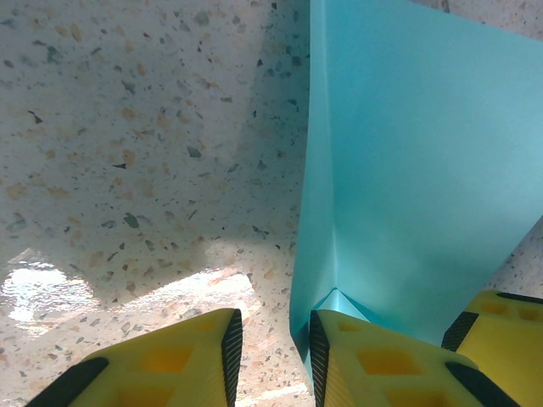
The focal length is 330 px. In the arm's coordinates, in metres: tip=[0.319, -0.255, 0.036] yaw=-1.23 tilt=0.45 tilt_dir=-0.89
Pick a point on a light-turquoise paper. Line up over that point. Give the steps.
Light-turquoise paper: at (422, 184)
Going straight down, the gripper lands at: (246, 279)
Offset right in the picture ≈ 0.053 m
Offset up in the picture ≈ 0.034 m
Picture right, in the arm's axes = (cos(yaw), sin(yaw)) = (cos(-1.23), sin(-1.23)) = (0.334, -0.942)
Picture up, in the arm's axes = (-sin(yaw), cos(yaw)) = (0.942, 0.334)
Move = offset right × picture right + offset up × picture up = 0.053 × (0.334, -0.942) + 0.034 × (0.942, 0.334) = (0.050, -0.039) m
New position = tip + move = (0.319, -0.255) + (0.050, -0.039) = (0.369, -0.294) m
Length of the move = √(0.050² + (-0.039)²) = 0.063 m
Lined up to begin with (within 0.02 m)? 0.063 ≥ 0.02, so no
